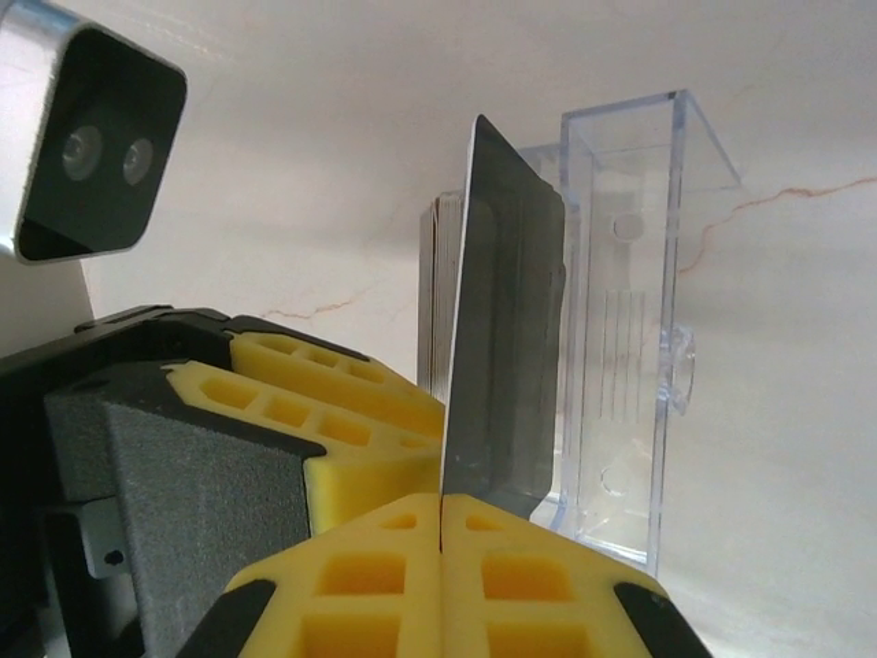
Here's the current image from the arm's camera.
Fingertips to the grey credit card: how far (centimeters)? Digits only.
Answer: 2.7
